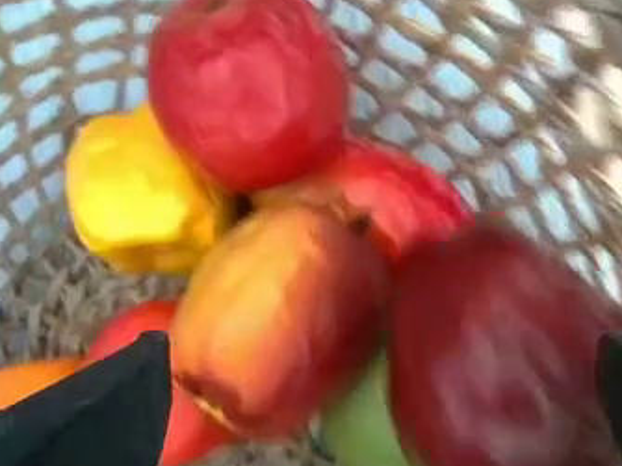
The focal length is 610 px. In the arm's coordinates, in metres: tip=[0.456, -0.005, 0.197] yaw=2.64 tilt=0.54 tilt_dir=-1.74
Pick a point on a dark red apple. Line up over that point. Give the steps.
Dark red apple: pixel (492, 361)
Where the gripper would land: (413, 353)
Gap right in the picture: about 0.018 m
Gap up in the picture: about -0.002 m
Picture right, in the arm's axes = (cos(yaw), sin(yaw)) = (cos(2.64), sin(2.64)) = (-0.877, 0.481)
Picture up, in the arm's axes = (-sin(yaw), cos(yaw)) = (-0.481, -0.877)
Move = gap right * picture right + gap up * picture up = 0.018 * (-0.877, 0.481) + (-0.002) * (-0.481, -0.877) = (-0.015, 0.010) m
Goal = tip + move = (0.456, -0.005) + (-0.015, 0.010) = (0.441, 0.005) m
Length of the move = sqrt((-0.015)^2 + 0.010^2) = 0.018 m
Lined up before the move (within 0.02 m)? 0.018 < 0.02, so yes
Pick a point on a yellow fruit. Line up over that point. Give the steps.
Yellow fruit: pixel (129, 194)
Where the gripper would land: (413, 353)
Gap right in the picture: about -0.123 m
Gap up in the picture: about 0.065 m
Picture right, in the arm's axes = (cos(yaw), sin(yaw)) = (cos(2.64), sin(2.64)) = (-0.877, 0.481)
Picture up, in the arm's axes = (-sin(yaw), cos(yaw)) = (-0.481, -0.877)
Move = gap right * picture right + gap up * picture up = -0.123 * (-0.877, 0.481) + 0.065 * (-0.481, -0.877) = (0.077, -0.116) m
Goal = tip + move = (0.456, -0.005) + (0.077, -0.116) = (0.533, -0.121) m
Length of the move = sqrt(0.077^2 + (-0.116)^2) = 0.139 m
Lined up before the move (within 0.02 m)? 0.139 >= 0.02, so no
